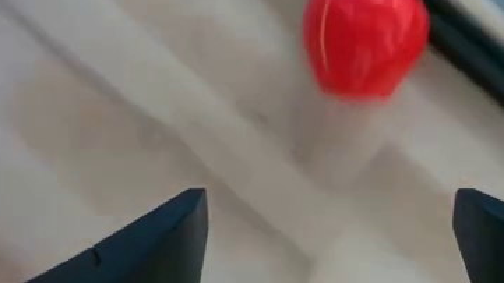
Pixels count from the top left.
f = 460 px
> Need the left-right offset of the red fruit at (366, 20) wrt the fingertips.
Right 1.7 centimeters
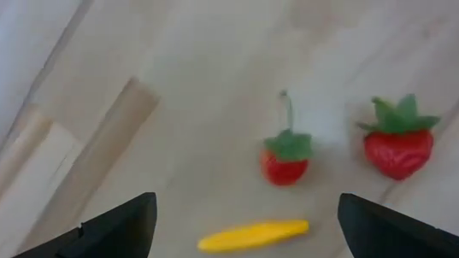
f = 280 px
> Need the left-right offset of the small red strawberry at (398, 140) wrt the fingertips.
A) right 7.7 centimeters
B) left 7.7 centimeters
A
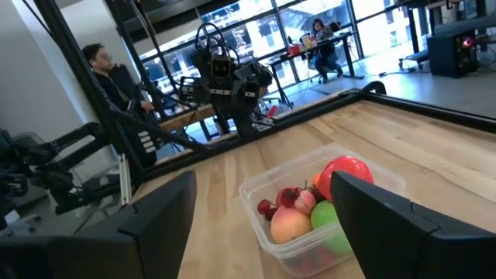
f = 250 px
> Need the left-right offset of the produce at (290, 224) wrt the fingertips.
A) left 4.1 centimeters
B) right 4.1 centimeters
B
